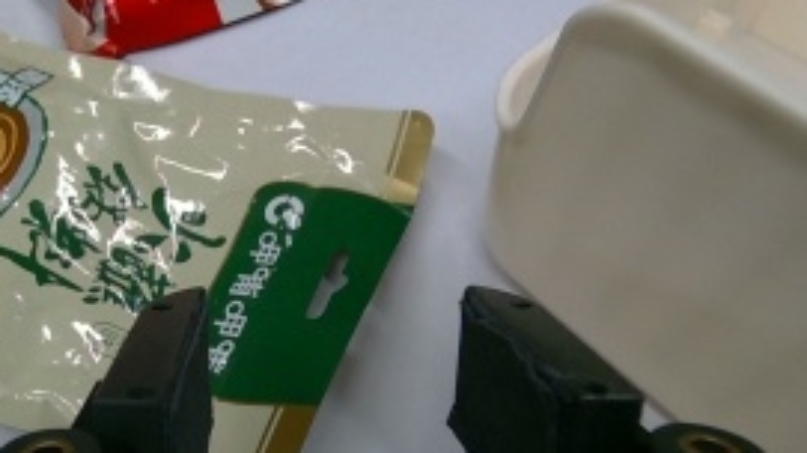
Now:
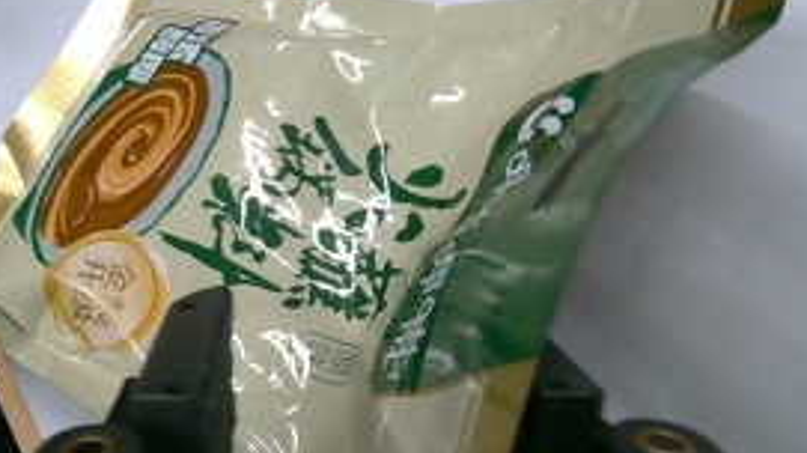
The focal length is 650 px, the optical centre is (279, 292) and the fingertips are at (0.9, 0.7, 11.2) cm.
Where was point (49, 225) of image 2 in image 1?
out of view
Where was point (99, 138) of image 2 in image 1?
out of view
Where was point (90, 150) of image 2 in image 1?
out of view
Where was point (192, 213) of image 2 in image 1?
[12, 227]
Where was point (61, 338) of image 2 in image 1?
out of view
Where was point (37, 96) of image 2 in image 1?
out of view
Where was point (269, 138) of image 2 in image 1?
[77, 175]
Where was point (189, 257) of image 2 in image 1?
[9, 262]
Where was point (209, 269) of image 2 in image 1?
[26, 272]
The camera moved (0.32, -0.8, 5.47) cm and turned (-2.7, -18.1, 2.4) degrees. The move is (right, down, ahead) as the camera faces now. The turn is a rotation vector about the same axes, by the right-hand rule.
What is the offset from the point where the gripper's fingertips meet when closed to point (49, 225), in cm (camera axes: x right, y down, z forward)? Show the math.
In image 1: out of view, so can't triangulate
Depth ~ 15.5 cm
Right of the camera = (x - centre x) * depth / focal length = (49 - 279) * 15.5 / 650 = -5.5 cm
Down from the camera = (y - centre y) * depth / focal length = (225 - 292) * 15.5 / 650 = -1.6 cm
From the fingertips = (right, down, depth) - fingertips = (-5.5, -1.6, 15.5) - (0.9, 0.7, 11.2) = (-6.4, -2.3, 4.3) cm
Would the fingertips close on that exact spot? no
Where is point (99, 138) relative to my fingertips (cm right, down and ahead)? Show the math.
In image 1: out of view, so can't triangulate
Depth ~ 16.6 cm
Right of the camera = (x - centre x) * depth / focal length = (99 - 279) * 16.6 / 650 = -4.6 cm
Down from the camera = (y - centre y) * depth / focal length = (138 - 292) * 16.6 / 650 = -3.9 cm
From the fingertips = (right, down, depth) - fingertips = (-4.6, -3.9, 16.6) - (0.9, 0.7, 11.2) = (-5.5, -4.6, 5.4) cm
Would the fingertips close on that exact spot? no
